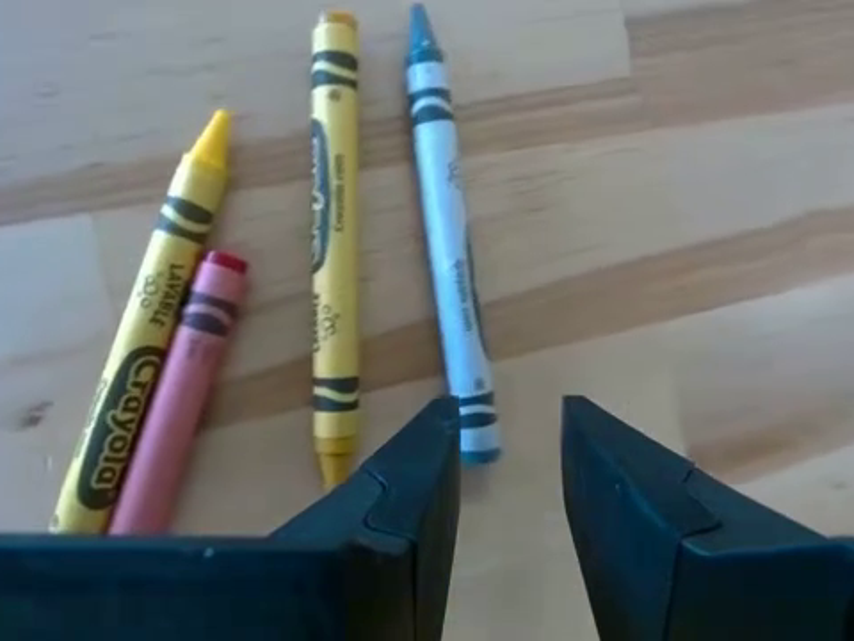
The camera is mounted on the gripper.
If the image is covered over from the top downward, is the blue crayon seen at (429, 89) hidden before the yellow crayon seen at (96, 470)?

yes

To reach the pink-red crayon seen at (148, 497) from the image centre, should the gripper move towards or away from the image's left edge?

towards

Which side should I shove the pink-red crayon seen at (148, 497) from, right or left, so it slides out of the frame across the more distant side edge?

left

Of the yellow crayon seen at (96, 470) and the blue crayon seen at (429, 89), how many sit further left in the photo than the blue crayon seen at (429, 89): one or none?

one

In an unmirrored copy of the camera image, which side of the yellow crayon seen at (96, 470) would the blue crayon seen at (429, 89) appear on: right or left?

right

